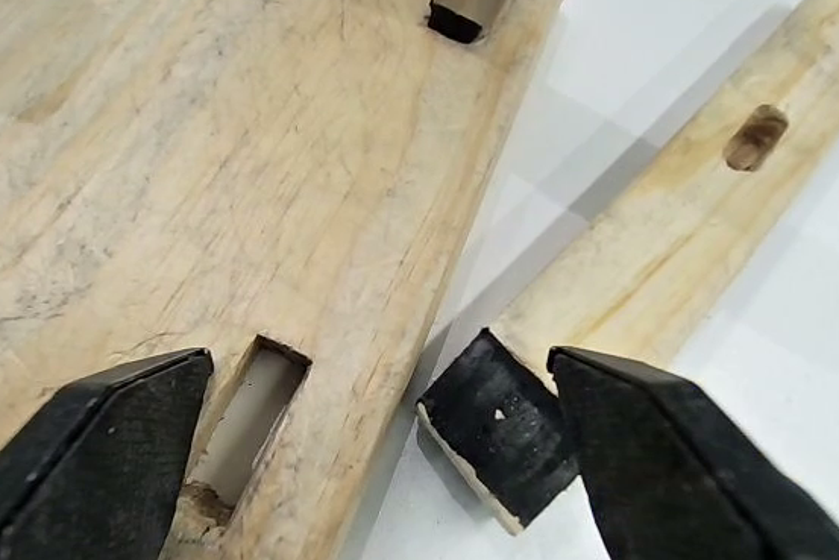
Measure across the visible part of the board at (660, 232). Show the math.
Real size: about 3.3 cm
Edges: (621, 195), (721, 290)
Apparent size = sqrt((721 - 621)^2 + (290 - 195)^2) = 138 px
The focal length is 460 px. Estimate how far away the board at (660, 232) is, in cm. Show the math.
Distance from the camera = focal length * real size / apparent size = 460 * 3.3 / 138 = 11.0 cm
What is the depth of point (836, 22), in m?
0.141
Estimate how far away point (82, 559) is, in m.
0.060
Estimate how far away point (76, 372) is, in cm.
9.8
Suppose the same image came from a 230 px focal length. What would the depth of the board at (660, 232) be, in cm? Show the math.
Distance from the camera = focal length * real size / apparent size = 230 * 3.3 / 138 = 5.5 cm
